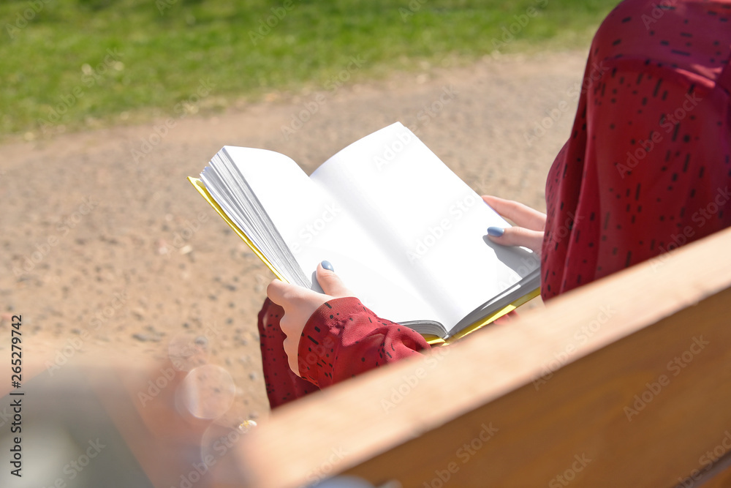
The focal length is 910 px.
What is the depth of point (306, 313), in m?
0.600
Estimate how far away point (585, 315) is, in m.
0.394
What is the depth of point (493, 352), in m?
0.382
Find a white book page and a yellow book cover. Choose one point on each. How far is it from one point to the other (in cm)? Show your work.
White book page: pixel (425, 219), depth ≈ 70.8 cm
Yellow book cover: pixel (376, 231), depth ≈ 69.8 cm
Gap across the image ≈ 3.9 cm
Depth gap = 70.8 - 69.8 = 1.0 cm
Total distance = √(gap across the image² + depth gap²) = √(3.9² + 1.0²) = 4.0 cm
